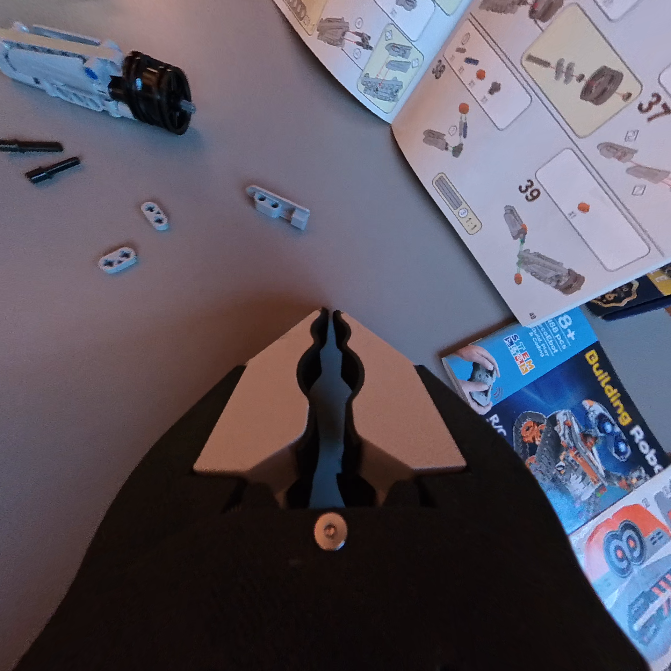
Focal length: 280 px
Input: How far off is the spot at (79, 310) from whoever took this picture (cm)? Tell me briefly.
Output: 12.7 cm, roughly.
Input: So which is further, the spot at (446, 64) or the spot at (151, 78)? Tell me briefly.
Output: The spot at (446, 64), it's more distant.
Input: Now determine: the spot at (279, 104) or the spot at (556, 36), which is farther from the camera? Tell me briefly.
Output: The more distant is the spot at (279, 104).
